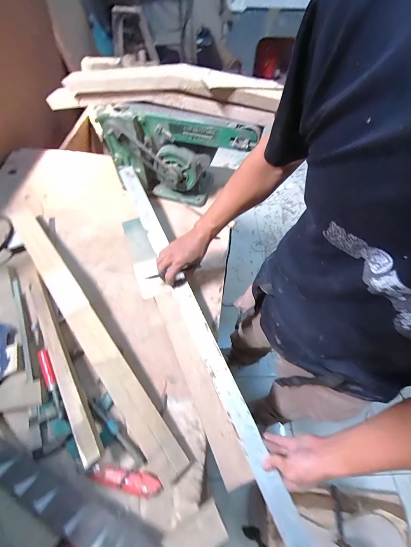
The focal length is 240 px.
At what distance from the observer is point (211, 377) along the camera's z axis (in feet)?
1.704

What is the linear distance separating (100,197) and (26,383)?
0.580 metres

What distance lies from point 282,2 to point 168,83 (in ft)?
7.254

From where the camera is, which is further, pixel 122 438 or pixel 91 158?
pixel 91 158

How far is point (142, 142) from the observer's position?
664 millimetres

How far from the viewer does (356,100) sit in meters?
0.184

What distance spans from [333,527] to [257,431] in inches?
29.46

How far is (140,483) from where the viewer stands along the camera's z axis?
446mm

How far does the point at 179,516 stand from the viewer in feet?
1.446

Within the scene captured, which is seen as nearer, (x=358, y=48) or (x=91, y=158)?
(x=358, y=48)

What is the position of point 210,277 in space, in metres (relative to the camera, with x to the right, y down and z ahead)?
(0.015, 0.012, 0.682)

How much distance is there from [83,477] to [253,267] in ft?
4.108

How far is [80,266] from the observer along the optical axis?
698 mm

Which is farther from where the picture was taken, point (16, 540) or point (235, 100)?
point (235, 100)

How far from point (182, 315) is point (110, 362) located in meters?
0.187

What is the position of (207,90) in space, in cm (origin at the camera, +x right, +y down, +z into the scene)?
(0.4, -42.2, 55.3)

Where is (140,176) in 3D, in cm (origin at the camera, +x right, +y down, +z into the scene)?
(-21.0, -31.5, 77.9)

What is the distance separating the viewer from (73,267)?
0.679 m

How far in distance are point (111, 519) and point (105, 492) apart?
0.049 m

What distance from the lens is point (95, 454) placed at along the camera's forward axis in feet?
1.373

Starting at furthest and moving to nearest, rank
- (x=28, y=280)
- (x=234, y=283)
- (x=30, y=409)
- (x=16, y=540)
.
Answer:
(x=234, y=283)
(x=28, y=280)
(x=30, y=409)
(x=16, y=540)

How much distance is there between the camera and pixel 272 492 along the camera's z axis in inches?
17.79

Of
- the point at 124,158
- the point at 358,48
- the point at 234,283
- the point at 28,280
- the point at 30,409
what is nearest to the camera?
the point at 358,48
